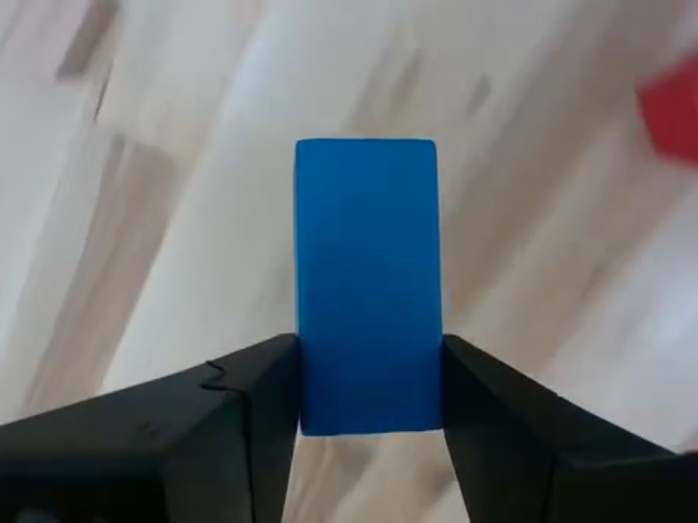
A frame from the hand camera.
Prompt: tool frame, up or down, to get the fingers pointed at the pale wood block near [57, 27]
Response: It's up in the gripper's frame.

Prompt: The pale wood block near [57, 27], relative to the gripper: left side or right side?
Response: The pale wood block near [57, 27]? left.

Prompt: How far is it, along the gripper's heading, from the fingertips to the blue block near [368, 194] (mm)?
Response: 7 millimeters forward.

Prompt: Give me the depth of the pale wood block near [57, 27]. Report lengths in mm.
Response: Maybe 165 millimeters.

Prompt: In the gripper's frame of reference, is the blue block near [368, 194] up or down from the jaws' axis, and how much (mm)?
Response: Go 36 millimeters up.

